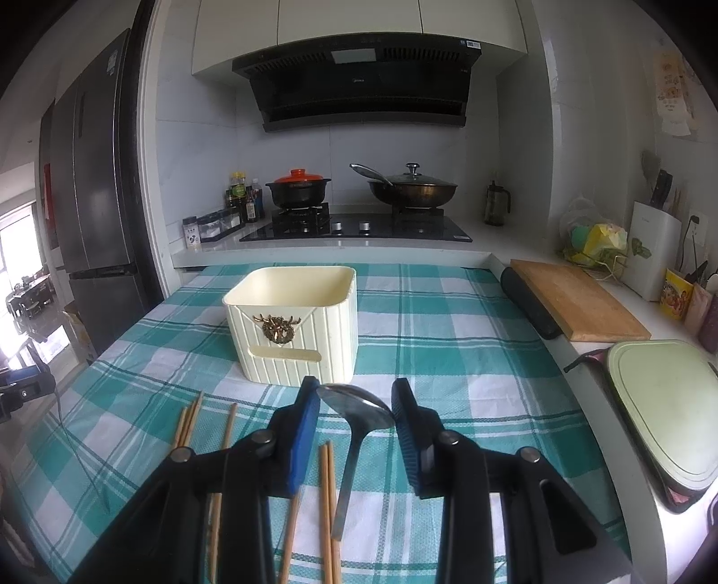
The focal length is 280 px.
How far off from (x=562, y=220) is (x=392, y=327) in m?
0.654

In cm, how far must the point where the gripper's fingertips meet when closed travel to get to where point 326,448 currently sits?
18.2

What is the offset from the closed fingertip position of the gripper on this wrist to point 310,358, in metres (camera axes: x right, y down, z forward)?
(-0.055, 0.022, 0.202)

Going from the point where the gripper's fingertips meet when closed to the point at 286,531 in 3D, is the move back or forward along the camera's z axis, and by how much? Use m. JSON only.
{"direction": "forward", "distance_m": 0.055}

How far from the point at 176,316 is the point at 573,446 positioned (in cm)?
75.5

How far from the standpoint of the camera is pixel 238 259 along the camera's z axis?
2.561 feet

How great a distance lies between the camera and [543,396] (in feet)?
1.000

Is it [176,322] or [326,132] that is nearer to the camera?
[176,322]

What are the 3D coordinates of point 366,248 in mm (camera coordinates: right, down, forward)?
(32, -165, 720)

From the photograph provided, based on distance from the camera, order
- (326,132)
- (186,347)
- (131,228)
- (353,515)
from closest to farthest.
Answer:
(353,515), (186,347), (131,228), (326,132)

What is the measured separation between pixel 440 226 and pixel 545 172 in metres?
0.424

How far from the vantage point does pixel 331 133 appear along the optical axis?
1065 mm

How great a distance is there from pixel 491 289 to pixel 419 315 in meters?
0.227

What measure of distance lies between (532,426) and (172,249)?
1.081 metres

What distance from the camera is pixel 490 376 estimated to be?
0.352 m

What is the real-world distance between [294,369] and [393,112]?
1093 mm

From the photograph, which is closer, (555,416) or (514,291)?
(555,416)

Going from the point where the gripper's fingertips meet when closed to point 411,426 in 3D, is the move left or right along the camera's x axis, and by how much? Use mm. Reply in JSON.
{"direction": "right", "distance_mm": 18}

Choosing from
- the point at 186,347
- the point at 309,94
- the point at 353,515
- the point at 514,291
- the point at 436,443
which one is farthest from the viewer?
the point at 309,94

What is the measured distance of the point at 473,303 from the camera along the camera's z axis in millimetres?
545

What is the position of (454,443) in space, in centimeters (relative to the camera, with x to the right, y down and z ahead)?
(3.0, 4.0, 7.2)

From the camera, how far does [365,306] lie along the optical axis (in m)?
0.548

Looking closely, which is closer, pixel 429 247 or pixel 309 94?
pixel 429 247

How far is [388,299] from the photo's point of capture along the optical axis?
0.571 meters

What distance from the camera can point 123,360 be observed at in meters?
0.391

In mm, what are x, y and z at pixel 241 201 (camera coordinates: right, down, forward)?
(-519, -505, 1124)

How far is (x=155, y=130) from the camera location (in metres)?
0.585
